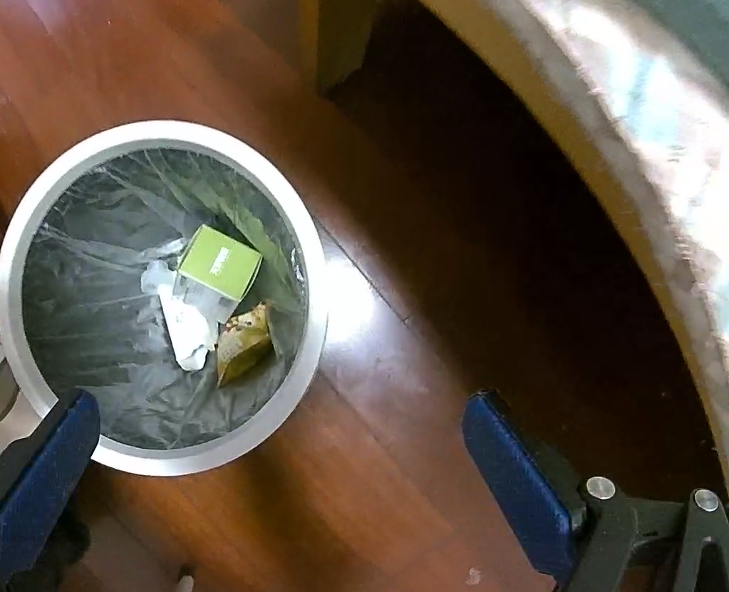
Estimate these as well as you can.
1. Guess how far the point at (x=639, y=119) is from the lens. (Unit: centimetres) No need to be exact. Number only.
12
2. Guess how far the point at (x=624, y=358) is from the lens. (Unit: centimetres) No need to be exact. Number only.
60
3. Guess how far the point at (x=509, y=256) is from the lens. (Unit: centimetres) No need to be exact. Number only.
58
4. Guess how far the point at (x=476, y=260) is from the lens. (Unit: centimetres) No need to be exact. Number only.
57
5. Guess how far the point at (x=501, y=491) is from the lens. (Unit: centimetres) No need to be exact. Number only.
9
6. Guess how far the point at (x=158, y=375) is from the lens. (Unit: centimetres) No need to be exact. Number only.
41
